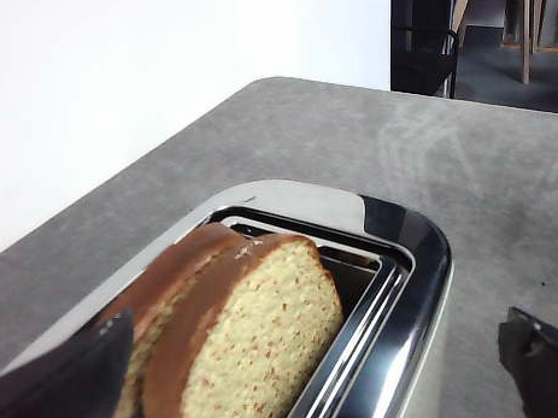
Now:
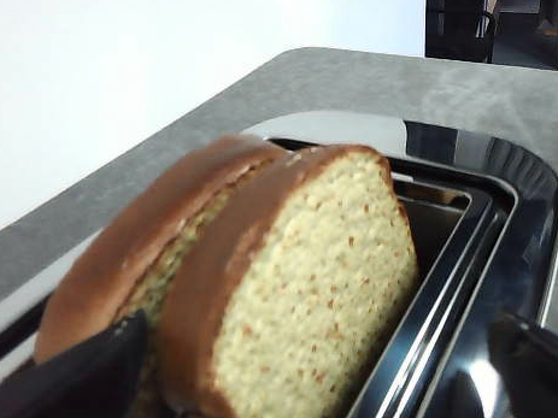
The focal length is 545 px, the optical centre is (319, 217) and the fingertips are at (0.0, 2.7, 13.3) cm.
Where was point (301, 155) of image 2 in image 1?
[247, 249]
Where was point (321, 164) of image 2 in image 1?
[260, 257]
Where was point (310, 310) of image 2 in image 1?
[252, 361]
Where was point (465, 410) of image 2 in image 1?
[365, 415]
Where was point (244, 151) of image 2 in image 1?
[208, 242]
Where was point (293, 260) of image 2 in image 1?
[239, 328]
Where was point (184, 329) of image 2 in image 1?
[162, 383]
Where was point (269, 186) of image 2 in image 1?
[222, 276]
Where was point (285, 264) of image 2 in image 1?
[233, 332]
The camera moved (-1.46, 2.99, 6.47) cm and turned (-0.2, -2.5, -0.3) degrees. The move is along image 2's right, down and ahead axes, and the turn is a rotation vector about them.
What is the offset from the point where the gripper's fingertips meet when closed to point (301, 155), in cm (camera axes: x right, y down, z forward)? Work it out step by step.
Same point in image 1: (247, 249)
Lens distortion: small
With the camera's turn undone = (247, 249) rotated by (0.2, 2.5, 0.3) degrees = (271, 247)
Parallax in y = 247 - 155 = 92 px
Pixels from centre = 247 - 217 = 30 px
Depth = (focal length × move down - pixels from centre × move ahead) / parallax = (545 × 2.99 - 30 × 6.47) / 92 = (1629.55 - 194.1) / 92 = 1435.45 / 92 = 15.6 cm
Right of the camera = (x - centre x) × depth / focal length = (301 - 319) × 15.6 / 545 = -0.5 cm
Down from the camera = (y - centre y) × depth / focal length = (155 - 217) × 15.6 / 545 = -1.8 cm
From the fingertips = (right, down, depth) - fingertips = (-0.5, -1.8, 15.6) - (0.0, 2.7, 13.3) = (-0.5, -4.5, 2.3) cm
Would the fingertips close on that exact spot? no
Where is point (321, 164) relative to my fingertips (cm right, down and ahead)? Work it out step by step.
Same point in image 1: (260, 257)
Lens distortion: small
With the camera's turn undone = (260, 257) rotated by (0.2, 2.5, 0.3) degrees = (284, 255)
Parallax in y = 255 - 164 = 91 px
Pixels from centre = 255 - 217 = 38 px
Depth = (focal length × move down - pixels from centre × move ahead) / parallax = (545 × 2.99 - 38 × 6.47) / 91 = (1629.55 - 245.86) / 91 = 1383.69 / 91 = 15.2 cm
Right of the camera = (x - centre x) × depth / focal length = (321 - 319) × 15.2 / 545 = 0.1 cm
Down from the camera = (y - centre y) × depth / focal length = (164 - 217) × 15.2 / 545 = -1.5 cm
From the fingertips = (right, down, depth) - fingertips = (0.1, -1.5, 15.2) - (0.0, 2.7, 13.3) = (0.1, -4.2, 1.9) cm
Would the fingertips close on that exact spot? no
